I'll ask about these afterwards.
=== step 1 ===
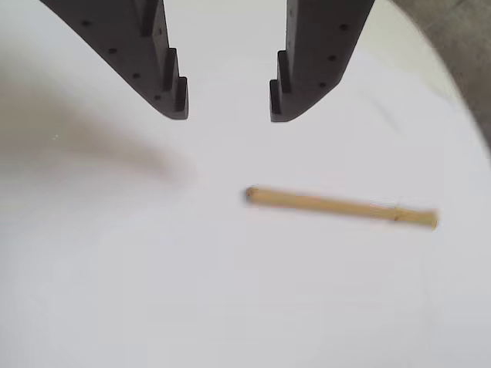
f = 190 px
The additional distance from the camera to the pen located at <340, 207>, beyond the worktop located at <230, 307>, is 6.4 cm.
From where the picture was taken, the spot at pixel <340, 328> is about 16.9 cm away.
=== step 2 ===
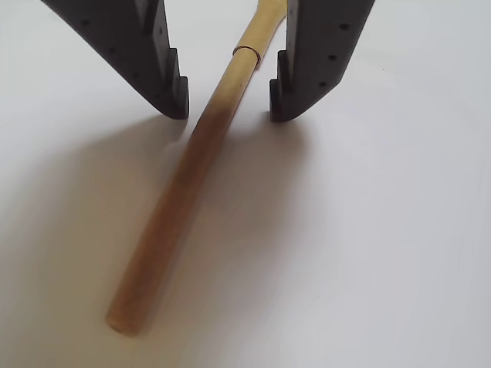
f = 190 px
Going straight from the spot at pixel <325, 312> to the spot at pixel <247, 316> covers 3.0 cm.
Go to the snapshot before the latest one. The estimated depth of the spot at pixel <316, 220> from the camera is 19.2 cm.
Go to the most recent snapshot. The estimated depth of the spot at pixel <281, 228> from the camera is 8.2 cm.
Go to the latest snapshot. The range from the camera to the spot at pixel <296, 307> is 7.4 cm.
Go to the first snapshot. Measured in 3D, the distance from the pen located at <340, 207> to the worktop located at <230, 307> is 14.6 cm.
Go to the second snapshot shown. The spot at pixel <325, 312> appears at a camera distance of 7.4 cm.
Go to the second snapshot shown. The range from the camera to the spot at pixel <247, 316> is 7.3 cm.
